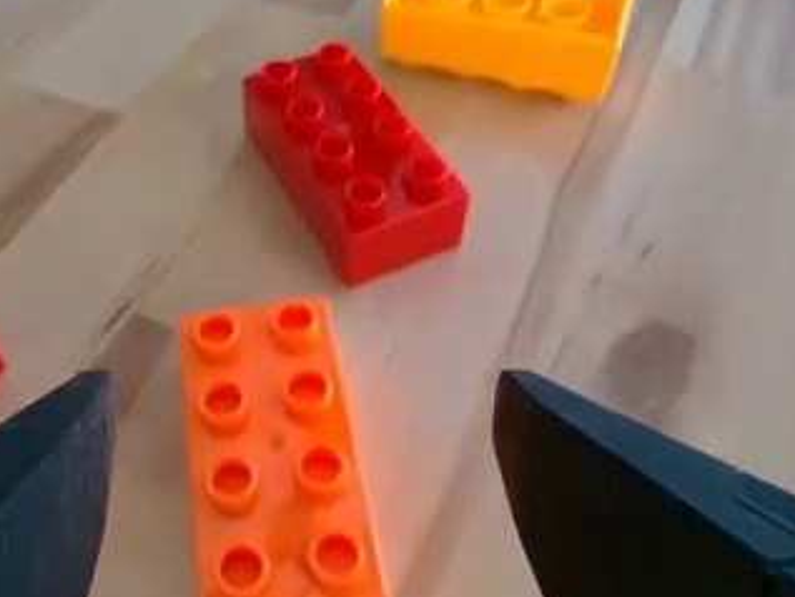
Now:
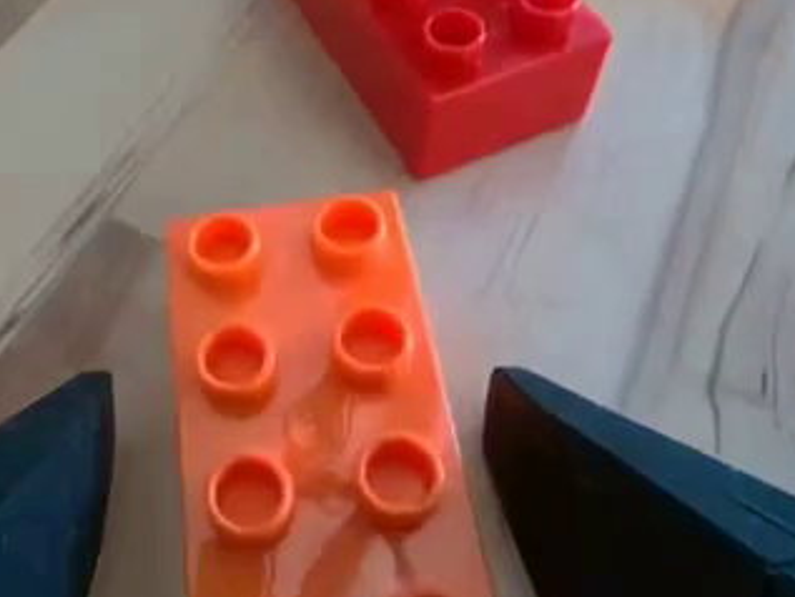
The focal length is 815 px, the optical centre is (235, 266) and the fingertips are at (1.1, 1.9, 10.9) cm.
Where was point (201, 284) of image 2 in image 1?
[202, 356]
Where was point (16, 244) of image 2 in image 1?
[71, 331]
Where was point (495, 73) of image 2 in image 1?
[392, 219]
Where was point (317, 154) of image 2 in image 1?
[280, 269]
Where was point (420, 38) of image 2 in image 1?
[344, 196]
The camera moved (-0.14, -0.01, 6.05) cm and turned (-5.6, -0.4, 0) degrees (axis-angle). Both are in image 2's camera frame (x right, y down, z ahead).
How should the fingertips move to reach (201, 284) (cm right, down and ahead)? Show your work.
In image 1: (202, 356)
Lens distortion: small
With the camera's turn undone = (202, 356) rotated by (5.6, 0.4, 0) degrees = (208, 276)
Disparity in y = 276 − 284 = -8 px, too small to triangulate
Depth ≈ 10.4 cm
Right of the camera = (x − centre x) × depth / focal length = (201 − 235) × 10.4 / 815 = -0.4 cm
Down from the camera = (y − centre y) × depth / focal length = (284 − 266) × 10.4 / 815 = 0.2 cm
Offset = (right, down, depth) − fingertips = (-0.4, 0.2, 10.4) − (1.1, 1.9, 10.9) = (-1.5, -1.7, -0.5) cm
Between the fingers? maybe
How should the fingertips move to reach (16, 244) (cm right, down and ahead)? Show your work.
In image 1: (71, 331)
Lens distortion: small
With the camera's turn undone = (71, 331) rotated by (5.6, 0.4, 0) degrees = (77, 251)
Disparity in x = 77 − 16 = 61 px
Pixels from centre = 77 − 235 = -158 px
Depth = (focal length × move right − pixels from centre × move ahead) / disparity = (815 × (-0.14) − (-158) × 6.05) / 61 = (-114.1 − (-955.9)) / 61 = 841.8 / 61 = 13.8 cm
Right of the camera = (x − centre x) × depth / focal length = (16 − 235) × 13.8 / 815 = -3.7 cm
Down from the camera = (y − centre y) × depth / focal length = (244 − 266) × 13.8 / 815 = -0.4 cm
Offset = (right, down, depth) − fingertips = (-3.7, -0.4, 13.8) − (1.1, 1.9, 10.9) = (-4.8, -2.3, 2.9) cm
Between the fingers? no
